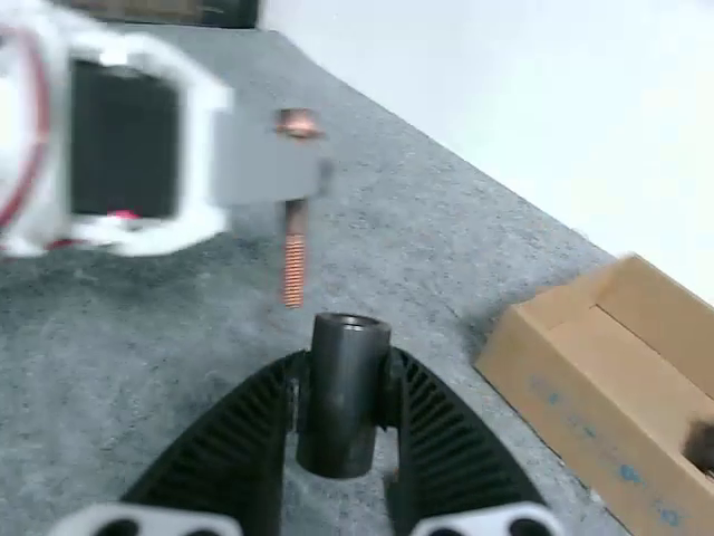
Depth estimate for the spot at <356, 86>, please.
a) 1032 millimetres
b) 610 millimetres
b
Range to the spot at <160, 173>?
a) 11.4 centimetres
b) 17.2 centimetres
a
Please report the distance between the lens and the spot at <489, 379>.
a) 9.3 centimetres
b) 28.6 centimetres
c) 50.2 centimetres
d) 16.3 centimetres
b
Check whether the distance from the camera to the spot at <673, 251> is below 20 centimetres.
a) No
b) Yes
a
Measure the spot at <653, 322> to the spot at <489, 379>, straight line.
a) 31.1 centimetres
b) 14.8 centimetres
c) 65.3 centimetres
b
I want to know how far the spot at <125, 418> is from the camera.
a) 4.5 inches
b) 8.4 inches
b
